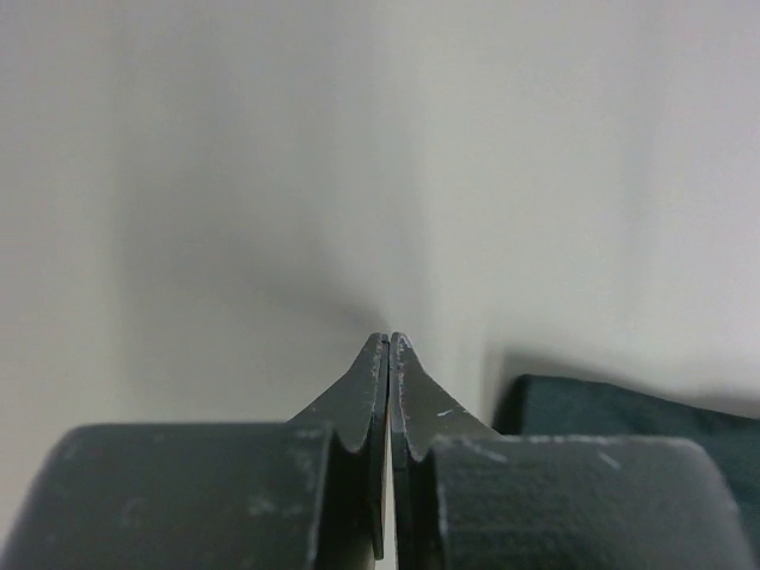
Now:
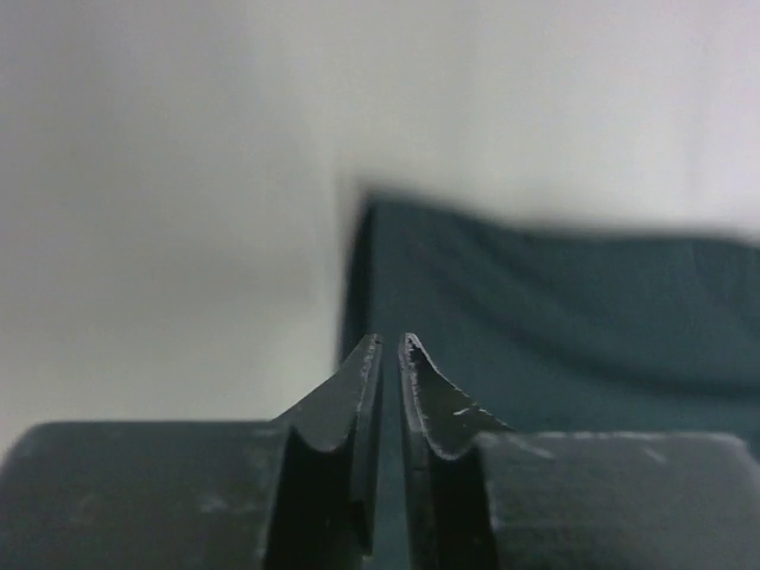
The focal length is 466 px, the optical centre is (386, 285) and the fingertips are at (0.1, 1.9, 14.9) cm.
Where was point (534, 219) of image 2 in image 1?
[703, 395]
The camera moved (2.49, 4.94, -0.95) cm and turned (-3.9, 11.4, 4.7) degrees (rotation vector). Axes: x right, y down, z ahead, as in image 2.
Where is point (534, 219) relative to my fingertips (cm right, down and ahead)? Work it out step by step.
Same point in image 1: (703, 395)
Lens distortion: small
With the camera's turn undone = (703, 395) rotated by (3.9, -11.4, -4.7) degrees = (585, 333)
Disparity in y = 333 − 219 = 114 px
Pixels from centre = 333 − 285 = 48 px
Depth = (focal length × move down − pixels from centre × move ahead) / disparity = (466 × 4.94 − 48 × (-0.95)) / 114 = (2302.04 − (-45.6)) / 114 = 2347.64 / 114 = 20.6 cm
Right of the camera = (x − centre x) × depth / focal length = (534 − 386) × 20.6 / 466 = 6.5 cm
Down from the camera = (y − centre y) × depth / focal length = (219 − 285) × 20.6 / 466 = -2.9 cm
From the fingertips = (right, down, depth) − fingertips = (6.5, -2.9, 20.6) − (0.1, 1.9, 14.9) = (6.4, -4.8, 5.7) cm
Between the fingers? no
